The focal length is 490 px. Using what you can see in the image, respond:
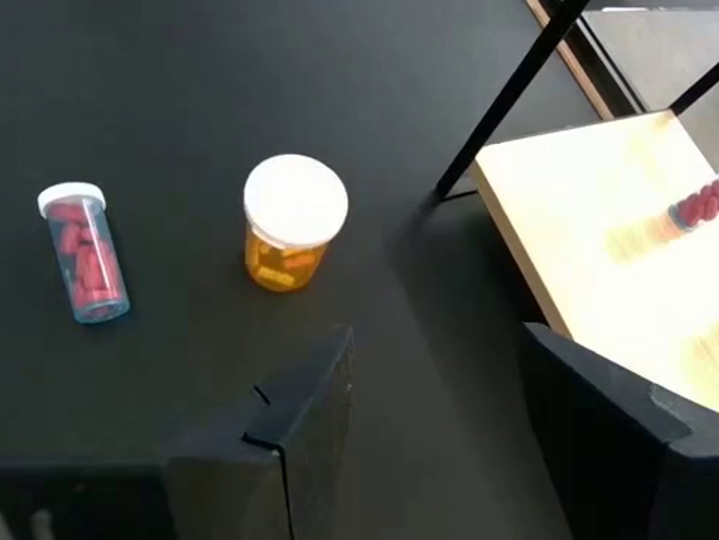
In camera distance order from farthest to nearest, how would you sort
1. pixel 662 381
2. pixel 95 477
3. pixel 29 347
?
pixel 662 381 → pixel 29 347 → pixel 95 477

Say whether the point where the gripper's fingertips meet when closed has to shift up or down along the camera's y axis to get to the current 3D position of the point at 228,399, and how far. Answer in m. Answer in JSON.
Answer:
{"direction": "down", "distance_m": 0.043}

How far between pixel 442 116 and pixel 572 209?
12.0 cm

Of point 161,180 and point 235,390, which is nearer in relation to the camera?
point 235,390

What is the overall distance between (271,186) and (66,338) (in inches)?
4.63

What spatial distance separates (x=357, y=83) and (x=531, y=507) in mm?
288

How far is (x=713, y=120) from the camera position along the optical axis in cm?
177.8

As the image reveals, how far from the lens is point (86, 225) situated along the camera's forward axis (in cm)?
23.6

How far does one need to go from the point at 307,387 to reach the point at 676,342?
0.884ft

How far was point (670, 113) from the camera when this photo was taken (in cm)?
35.2

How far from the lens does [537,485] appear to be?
0.844 ft

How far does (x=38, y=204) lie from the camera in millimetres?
255

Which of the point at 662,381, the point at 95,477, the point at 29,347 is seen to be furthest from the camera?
the point at 662,381

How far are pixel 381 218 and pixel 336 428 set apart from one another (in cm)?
22.3

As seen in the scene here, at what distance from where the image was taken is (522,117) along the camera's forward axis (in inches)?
14.69

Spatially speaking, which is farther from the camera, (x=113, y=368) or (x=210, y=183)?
(x=210, y=183)

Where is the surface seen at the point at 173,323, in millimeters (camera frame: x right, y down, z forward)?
(-90, 26, 246)

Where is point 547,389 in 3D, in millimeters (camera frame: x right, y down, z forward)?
(35, 22, 87)

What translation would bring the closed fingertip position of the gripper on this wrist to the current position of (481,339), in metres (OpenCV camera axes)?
(0.053, 0.023, 0.177)

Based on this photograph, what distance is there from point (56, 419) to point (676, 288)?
333 mm

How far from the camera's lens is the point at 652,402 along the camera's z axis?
65 mm

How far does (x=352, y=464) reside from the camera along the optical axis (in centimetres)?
23.9

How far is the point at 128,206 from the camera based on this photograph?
0.266 meters

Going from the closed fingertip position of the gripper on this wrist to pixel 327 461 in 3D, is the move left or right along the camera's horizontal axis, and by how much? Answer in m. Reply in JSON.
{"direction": "left", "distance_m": 0.025}

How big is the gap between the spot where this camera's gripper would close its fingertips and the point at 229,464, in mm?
68

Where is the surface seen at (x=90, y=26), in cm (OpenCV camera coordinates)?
(-16.1, -14.7, 30.7)

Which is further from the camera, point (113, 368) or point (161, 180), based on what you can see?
point (161, 180)
